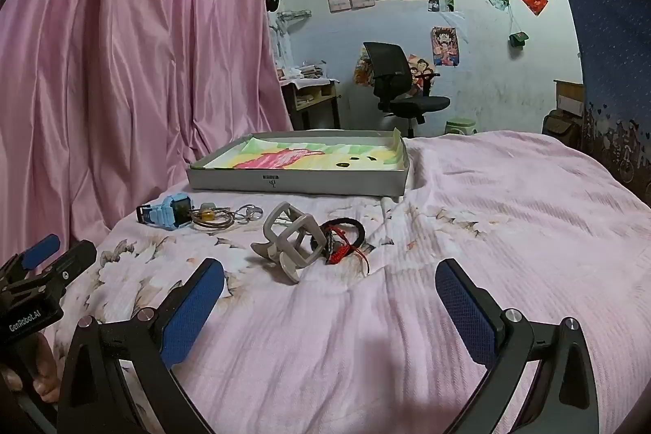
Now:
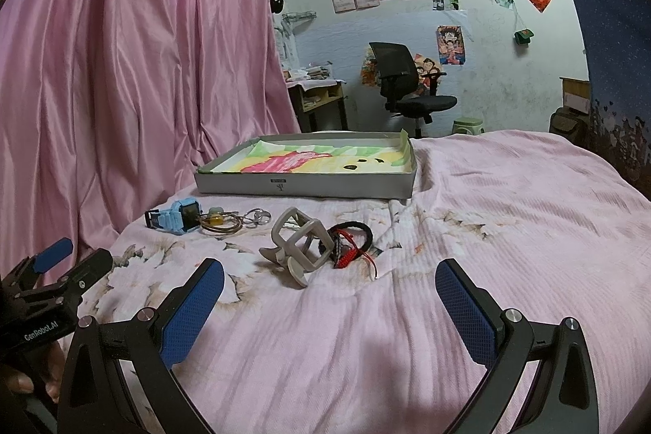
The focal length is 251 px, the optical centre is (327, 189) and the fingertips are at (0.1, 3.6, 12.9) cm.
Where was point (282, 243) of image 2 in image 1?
[274, 238]
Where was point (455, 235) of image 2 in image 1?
[448, 232]
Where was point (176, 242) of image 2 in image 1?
[168, 237]
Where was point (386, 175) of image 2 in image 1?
[379, 172]
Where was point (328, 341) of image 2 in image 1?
[321, 336]
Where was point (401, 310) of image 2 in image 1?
[394, 306]
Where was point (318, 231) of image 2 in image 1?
[310, 227]
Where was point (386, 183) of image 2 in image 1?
[379, 181]
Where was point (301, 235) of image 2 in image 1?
[293, 231]
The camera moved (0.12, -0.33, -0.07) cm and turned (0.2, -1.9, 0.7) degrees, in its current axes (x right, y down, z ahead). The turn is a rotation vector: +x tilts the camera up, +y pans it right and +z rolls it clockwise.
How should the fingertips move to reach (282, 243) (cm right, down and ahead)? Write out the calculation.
In image 1: (274, 238)
Lens distortion: small
Corrected for the turn = (274, 238) rotated by (-0.2, 1.9, -0.7) degrees = (283, 239)
Shift in y = 239 - 243 = -4 px, too small to triangulate
Depth ~ 20.0 cm
Right of the camera ~ -3.7 cm
Down from the camera ~ 4.4 cm
From the fingertips = (right, down, depth) - fingertips = (-3.7, 4.4, 20.0) - (0.1, 3.6, 12.9) = (-3.8, 0.8, 7.1) cm
Between the fingers? no
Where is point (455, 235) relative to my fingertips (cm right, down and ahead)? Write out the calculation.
In image 1: (448, 232)
Lens distortion: too large to triangulate
Depth ~ 21.4 cm
Right of the camera ~ 12.3 cm
Down from the camera ~ 4.4 cm
From the fingertips = (right, down, depth) - fingertips = (12.3, 4.4, 21.4) - (0.1, 3.6, 12.9) = (12.2, 0.8, 8.5) cm
Between the fingers? no
